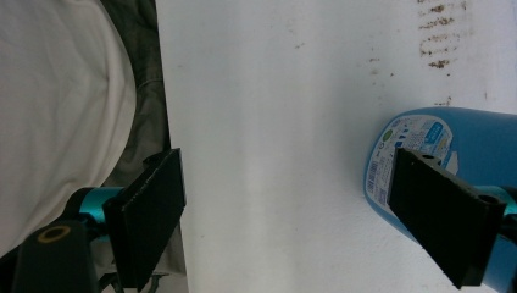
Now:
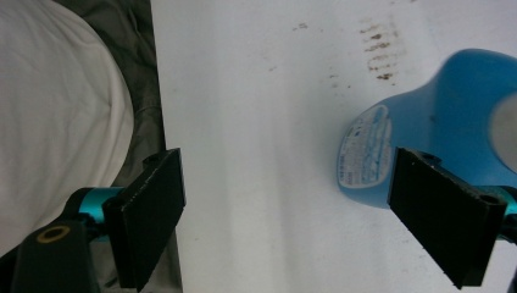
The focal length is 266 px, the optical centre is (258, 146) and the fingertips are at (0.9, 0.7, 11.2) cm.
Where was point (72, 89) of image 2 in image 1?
[59, 65]
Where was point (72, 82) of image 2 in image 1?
[59, 55]
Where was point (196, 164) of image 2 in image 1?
[204, 156]
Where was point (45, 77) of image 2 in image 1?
[23, 52]
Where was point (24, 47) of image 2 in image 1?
out of view
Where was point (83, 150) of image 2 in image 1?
[78, 136]
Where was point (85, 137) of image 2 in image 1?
[80, 121]
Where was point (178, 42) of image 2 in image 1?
[185, 4]
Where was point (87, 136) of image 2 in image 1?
[81, 119]
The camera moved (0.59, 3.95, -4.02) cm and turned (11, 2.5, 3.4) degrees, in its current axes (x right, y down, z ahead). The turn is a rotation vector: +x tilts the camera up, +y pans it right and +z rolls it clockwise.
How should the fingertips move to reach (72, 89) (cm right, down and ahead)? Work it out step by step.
In image 1: (59, 65)
Lens distortion: small
Corrected for the turn = (59, 65) rotated by (-11, -2.5, -3.4) degrees = (45, 129)
Disparity in y = 129 - 89 = 40 px
Pixels from centre = 129 - 146 = -17 px
Depth = (focal length * move down - pixels from centre * move ahead) / disparity = (266 * 3.95 - (-17) * (-4.02)) / 40 = (1050.7 - 68.34) / 40 = 982.36 / 40 = 24.6 cm
Right of the camera: about -17.4 cm
Down from the camera: about -5.3 cm
From the fingertips = (right, down, depth) - fingertips = (-17.4, -5.3, 24.6) - (0.9, 0.7, 11.2) = (-18.3, -6.0, 13.4) cm
Would the fingertips close on that exact spot? no
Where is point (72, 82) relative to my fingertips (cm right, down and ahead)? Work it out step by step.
In image 1: (59, 55)
Lens distortion: small
Corrected for the turn = (59, 55) rotated by (-11, -2.5, -3.4) degrees = (46, 119)
Disparity in y = 119 - 82 = 37 px
Pixels from centre = 119 - 146 = -27 px
Depth = (focal length * move down - pixels from centre * move ahead) / disparity = (266 * 3.95 - (-27) * (-4.02)) / 37 = (1050.7 - 108.54) / 37 = 942.16 / 37 = 25.5 cm
Right of the camera: about -18.0 cm
Down from the camera: about -6.2 cm
From the fingertips = (right, down, depth) - fingertips = (-18.0, -6.2, 25.5) - (0.9, 0.7, 11.2) = (-18.9, -6.9, 14.3) cm
Would the fingertips close on that exact spot? no
